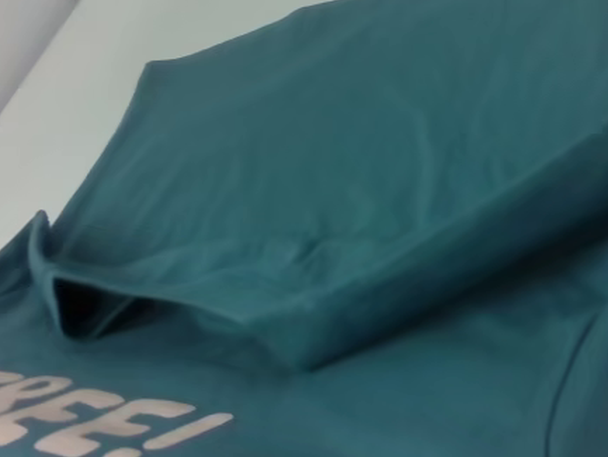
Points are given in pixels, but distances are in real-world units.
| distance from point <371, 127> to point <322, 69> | 9.0cm |
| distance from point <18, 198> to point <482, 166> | 50.3cm |
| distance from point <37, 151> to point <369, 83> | 43.7cm |
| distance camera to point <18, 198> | 76.5cm |
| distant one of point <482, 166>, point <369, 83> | point <369, 83> |
